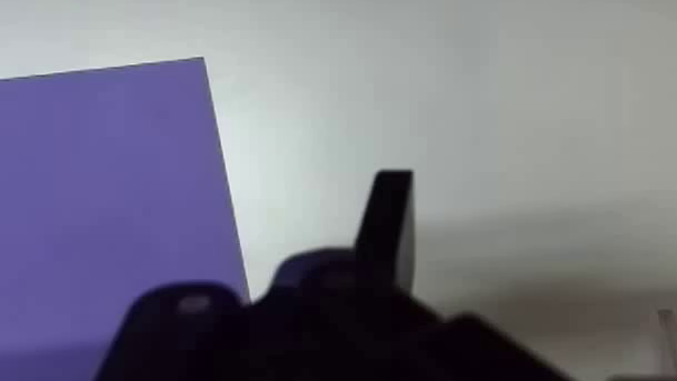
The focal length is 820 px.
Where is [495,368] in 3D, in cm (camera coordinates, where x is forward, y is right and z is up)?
(9.1, 1.7, -2.0)

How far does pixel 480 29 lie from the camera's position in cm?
55.6

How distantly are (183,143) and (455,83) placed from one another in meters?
0.19

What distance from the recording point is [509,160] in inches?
23.01

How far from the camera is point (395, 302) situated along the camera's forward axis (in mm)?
114

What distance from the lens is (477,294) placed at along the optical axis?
61.4 cm

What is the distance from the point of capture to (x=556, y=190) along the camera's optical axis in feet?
1.94

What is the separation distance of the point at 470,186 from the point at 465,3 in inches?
5.21

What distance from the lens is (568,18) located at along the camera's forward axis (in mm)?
555

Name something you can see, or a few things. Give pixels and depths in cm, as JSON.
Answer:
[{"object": "long white table", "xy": [624, 42], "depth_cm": 56.0}]

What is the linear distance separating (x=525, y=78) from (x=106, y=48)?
28.1cm

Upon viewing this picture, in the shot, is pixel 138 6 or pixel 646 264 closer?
pixel 138 6

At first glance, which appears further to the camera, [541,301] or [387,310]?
[541,301]

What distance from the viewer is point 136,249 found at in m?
0.60

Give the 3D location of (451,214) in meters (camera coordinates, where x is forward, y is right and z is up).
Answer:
(0.595, 0.083, -0.018)

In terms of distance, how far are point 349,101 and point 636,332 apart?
0.960 ft

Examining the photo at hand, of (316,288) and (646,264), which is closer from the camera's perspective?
(316,288)

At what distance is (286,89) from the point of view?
0.57 m
